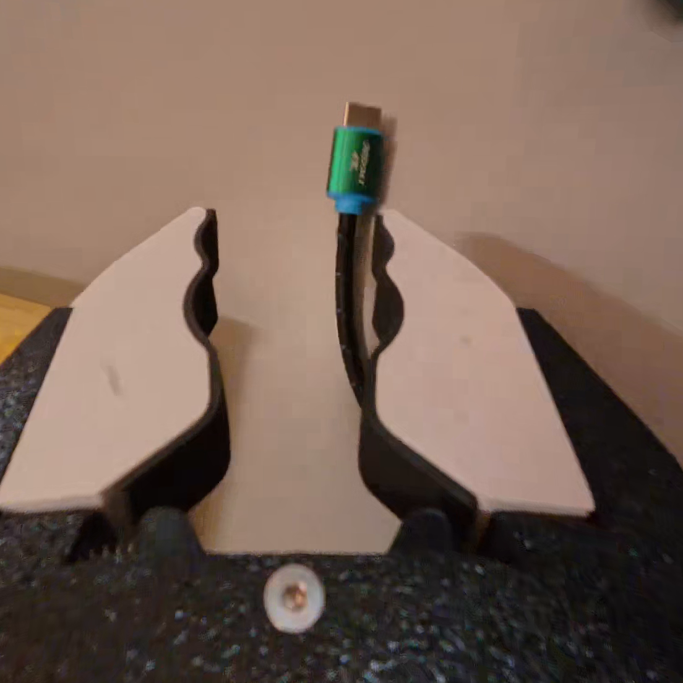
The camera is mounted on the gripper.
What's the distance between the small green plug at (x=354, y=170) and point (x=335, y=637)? Close to 6.3 inches.
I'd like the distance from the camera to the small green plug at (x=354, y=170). The small green plug at (x=354, y=170) sits about 7.2 inches away.
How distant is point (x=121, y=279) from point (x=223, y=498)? I'd say 6.2 inches.
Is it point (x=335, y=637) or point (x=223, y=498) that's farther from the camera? Point (x=223, y=498) is further.
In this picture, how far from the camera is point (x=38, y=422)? Point (x=38, y=422) sits about 2.7 inches away.
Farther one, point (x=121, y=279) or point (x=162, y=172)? Farther: point (x=162, y=172)
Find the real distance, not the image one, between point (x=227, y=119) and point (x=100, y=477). ~7.7 inches
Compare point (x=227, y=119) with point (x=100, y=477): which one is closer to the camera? Point (x=100, y=477) is in front.
